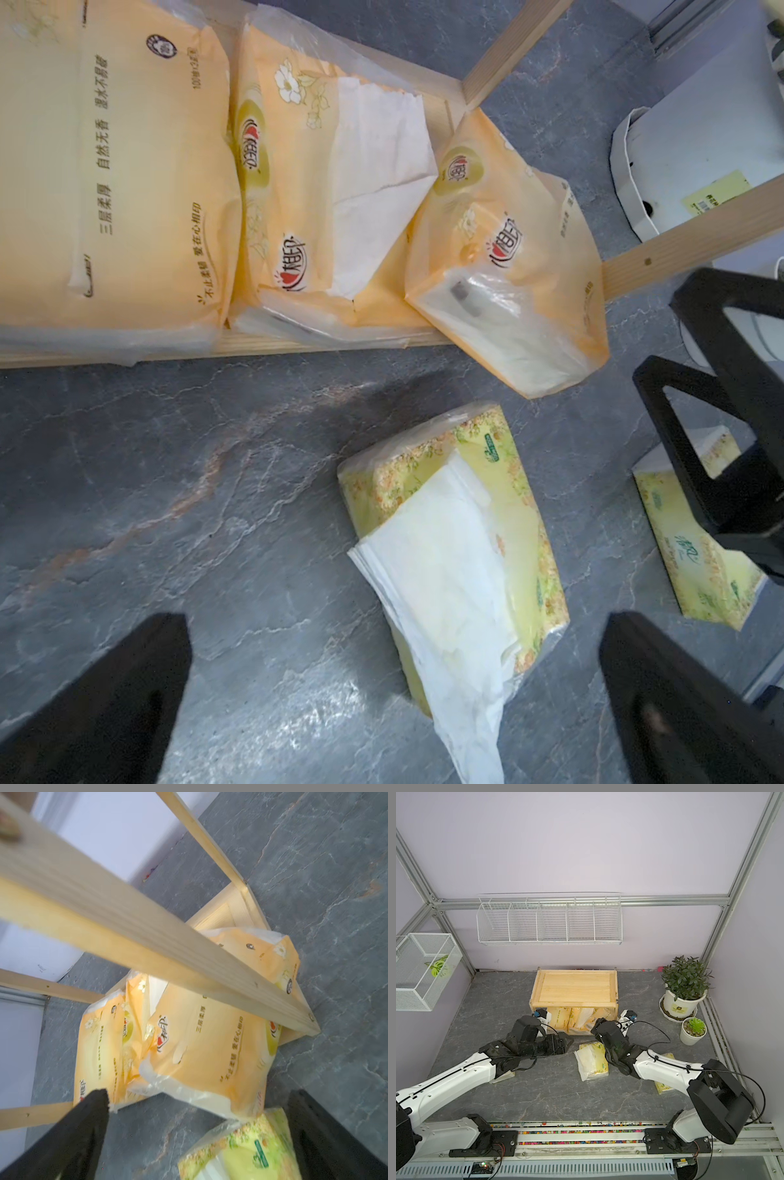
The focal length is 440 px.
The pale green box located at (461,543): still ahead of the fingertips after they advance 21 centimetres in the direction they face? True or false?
false
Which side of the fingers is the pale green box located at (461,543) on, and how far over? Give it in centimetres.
Relative to the jaws, the side-to-side position of the pale green box located at (461,543) is 3.5 centimetres to the right.
